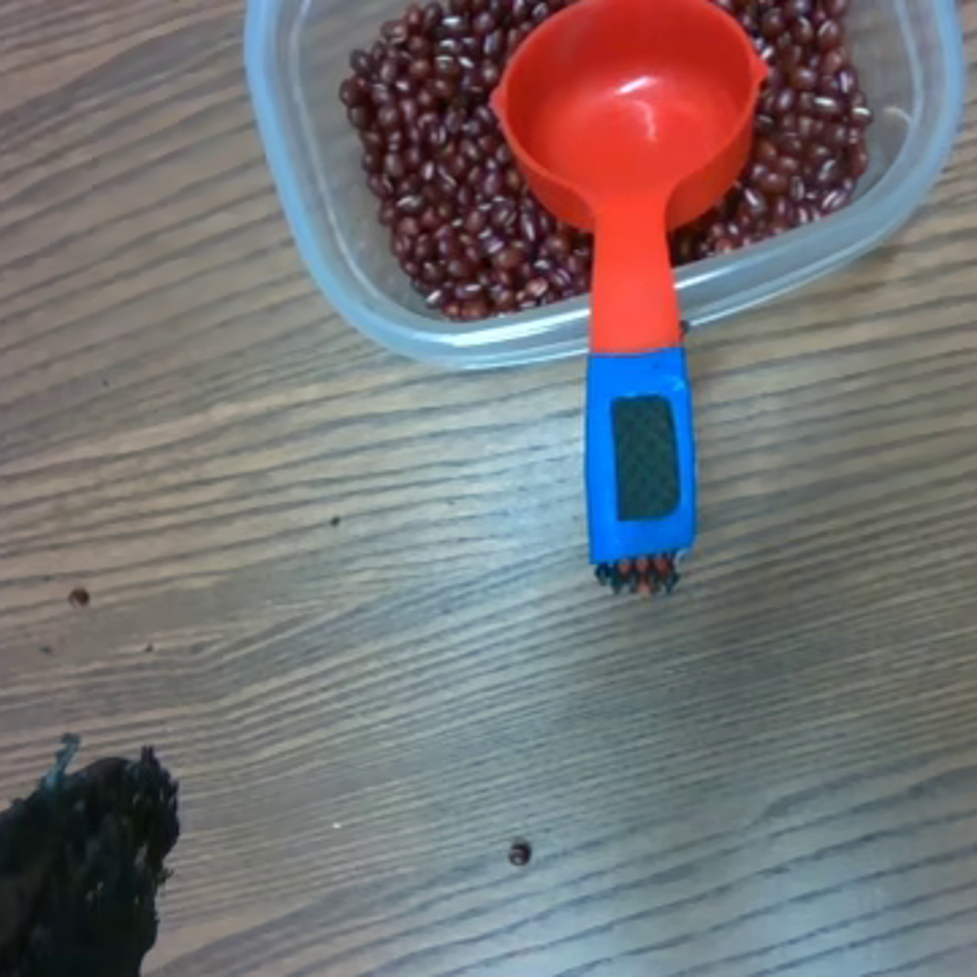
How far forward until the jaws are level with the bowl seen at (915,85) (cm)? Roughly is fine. The bowl seen at (915,85) lies ahead of the gripper tips, along the gripper axis, by 15 cm.
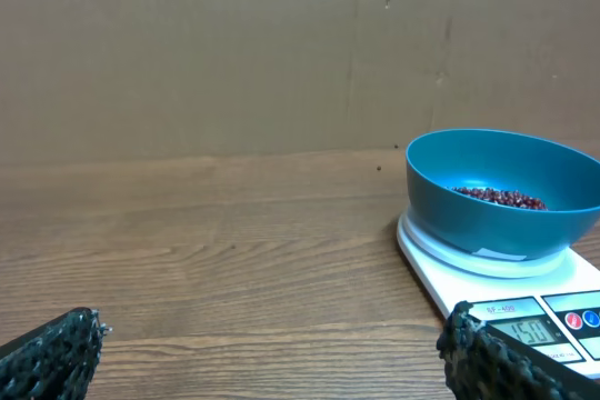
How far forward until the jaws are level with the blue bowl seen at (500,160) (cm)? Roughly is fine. The blue bowl seen at (500,160) lies ahead of the gripper tips, along the gripper axis, by 30 cm.
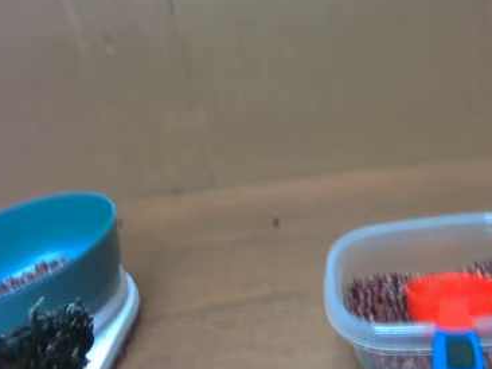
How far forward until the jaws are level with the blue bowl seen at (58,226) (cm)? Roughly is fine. The blue bowl seen at (58,226) lies ahead of the gripper tips, along the gripper axis, by 30 cm.
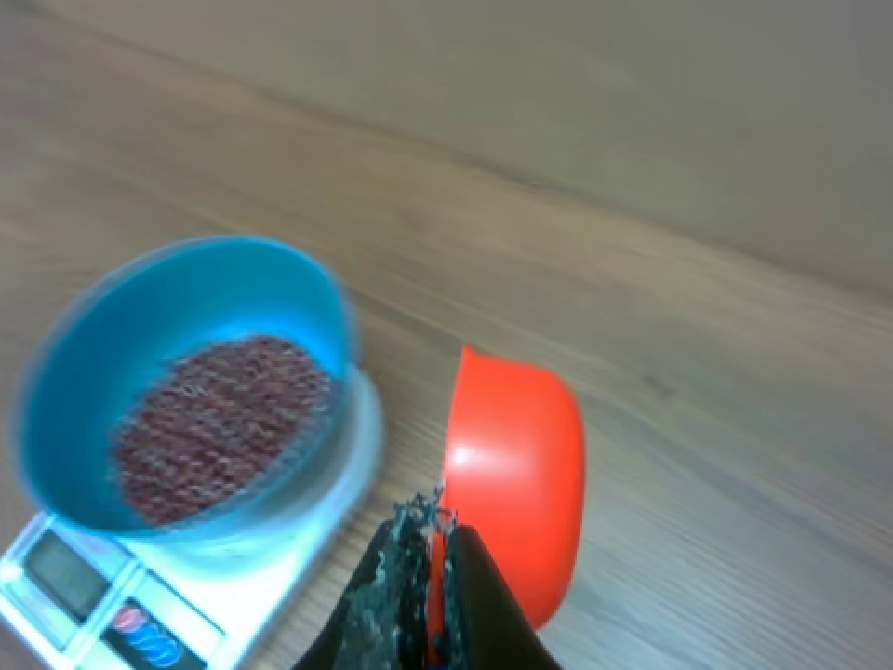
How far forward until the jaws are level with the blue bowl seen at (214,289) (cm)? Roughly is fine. The blue bowl seen at (214,289) lies ahead of the gripper tips, along the gripper axis, by 26 cm.
